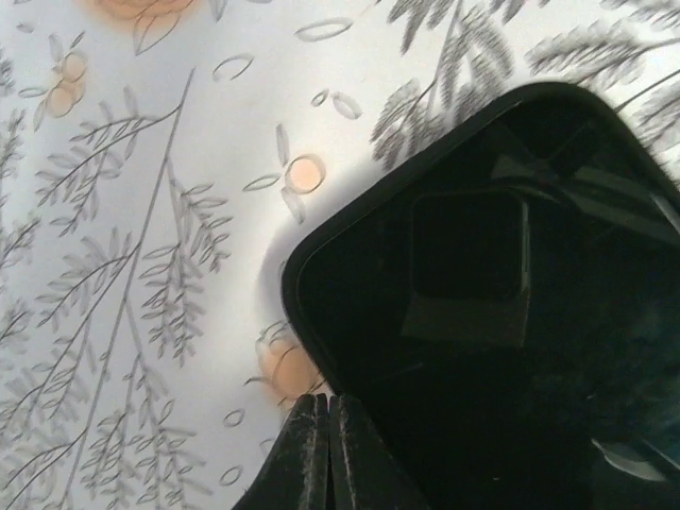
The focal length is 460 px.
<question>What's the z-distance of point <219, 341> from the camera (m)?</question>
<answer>0.118 m</answer>
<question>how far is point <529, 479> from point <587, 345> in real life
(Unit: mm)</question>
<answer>32 mm</answer>
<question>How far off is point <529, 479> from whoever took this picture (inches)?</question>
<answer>4.0 in</answer>
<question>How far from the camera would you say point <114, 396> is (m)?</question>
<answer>0.126 m</answer>
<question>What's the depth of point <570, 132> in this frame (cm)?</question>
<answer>9.6 cm</answer>
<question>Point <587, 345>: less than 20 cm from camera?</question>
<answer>yes</answer>
